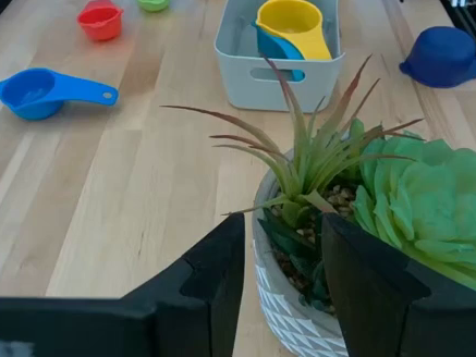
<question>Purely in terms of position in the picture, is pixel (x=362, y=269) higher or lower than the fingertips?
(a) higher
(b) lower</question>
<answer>b</answer>
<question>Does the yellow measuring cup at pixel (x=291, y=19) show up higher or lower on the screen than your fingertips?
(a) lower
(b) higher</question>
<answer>b</answer>
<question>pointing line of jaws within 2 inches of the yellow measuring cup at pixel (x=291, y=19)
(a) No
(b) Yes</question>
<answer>a</answer>
